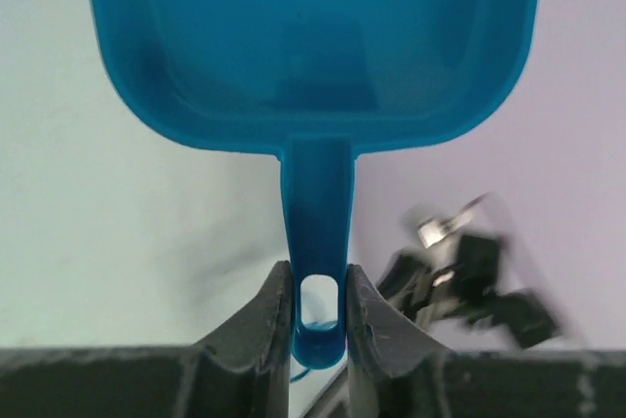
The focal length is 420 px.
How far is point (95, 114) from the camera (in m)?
0.398
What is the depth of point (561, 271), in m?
0.743
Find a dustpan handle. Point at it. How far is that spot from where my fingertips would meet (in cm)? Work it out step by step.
Where the fingertips would meet: pixel (325, 271), depth ≈ 14.9 cm
Dustpan handle: pixel (317, 159), depth ≈ 11.7 cm
Ahead = object depth − fingertip depth = 11.7 − 14.9 = -3.2 cm
Right of the fingertips ≈ -0.2 cm
Down from the fingertips ≈ -3.5 cm
Total distance = √(ahead² + right² + down²) = √((-3.2)² + (-0.2)² + (-3.5)²) = 4.7 cm
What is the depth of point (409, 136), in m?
0.116
